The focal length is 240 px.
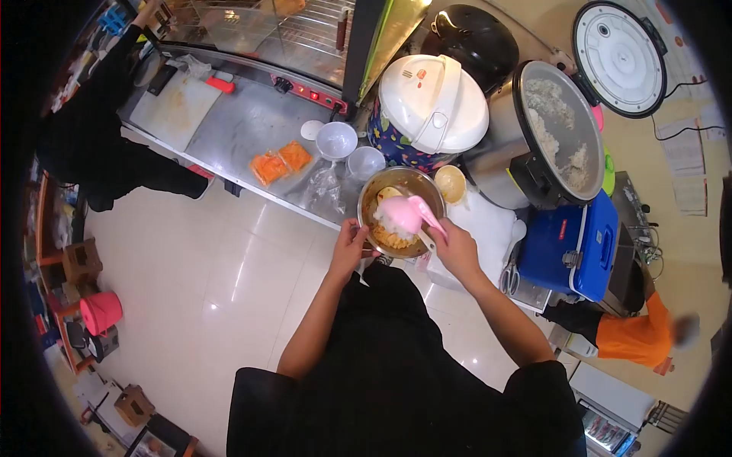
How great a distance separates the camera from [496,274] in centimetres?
68.2

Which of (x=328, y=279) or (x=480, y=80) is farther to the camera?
(x=480, y=80)

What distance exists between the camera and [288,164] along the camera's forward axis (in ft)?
1.775

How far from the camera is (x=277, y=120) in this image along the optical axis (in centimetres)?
55.3

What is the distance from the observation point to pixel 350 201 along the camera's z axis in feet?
1.921

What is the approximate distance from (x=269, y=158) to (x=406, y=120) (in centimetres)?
34.7

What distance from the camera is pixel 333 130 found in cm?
55.2

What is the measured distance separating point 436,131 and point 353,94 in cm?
20.1

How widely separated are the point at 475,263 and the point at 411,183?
260 millimetres

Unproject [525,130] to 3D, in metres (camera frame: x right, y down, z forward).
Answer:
(0.278, -0.192, 0.370)

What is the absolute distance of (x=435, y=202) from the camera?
573 mm

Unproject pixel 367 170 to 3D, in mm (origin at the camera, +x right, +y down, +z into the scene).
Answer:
(-37, -136, 538)

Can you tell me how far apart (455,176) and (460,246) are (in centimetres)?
26.4

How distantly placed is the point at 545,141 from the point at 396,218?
0.538 meters

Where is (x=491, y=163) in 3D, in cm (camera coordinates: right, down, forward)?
(29.1, -17.6, 56.7)

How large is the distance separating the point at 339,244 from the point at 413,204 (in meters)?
0.174

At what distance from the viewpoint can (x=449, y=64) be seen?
398mm

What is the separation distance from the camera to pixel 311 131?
1.835 ft

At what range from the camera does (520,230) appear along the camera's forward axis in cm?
69.7

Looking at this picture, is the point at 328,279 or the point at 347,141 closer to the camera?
the point at 328,279
